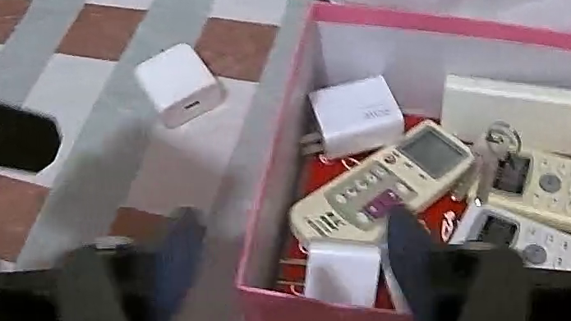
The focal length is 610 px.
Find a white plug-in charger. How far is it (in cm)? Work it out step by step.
Location: (173, 78)
Opposite edges: (150, 101), (207, 68)
Span in the image = sqrt((207 - 150)^2 + (101 - 68)^2) = 66 px
Real span ≈ 5.3 cm
Depth = focal length * real span / span in the image = 610 * 5.3 / 66 = 49.0 cm
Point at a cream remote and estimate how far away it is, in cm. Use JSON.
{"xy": [415, 171], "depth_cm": 40.8}
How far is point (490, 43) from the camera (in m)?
0.400
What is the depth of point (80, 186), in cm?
45.4
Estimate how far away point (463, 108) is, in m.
0.426
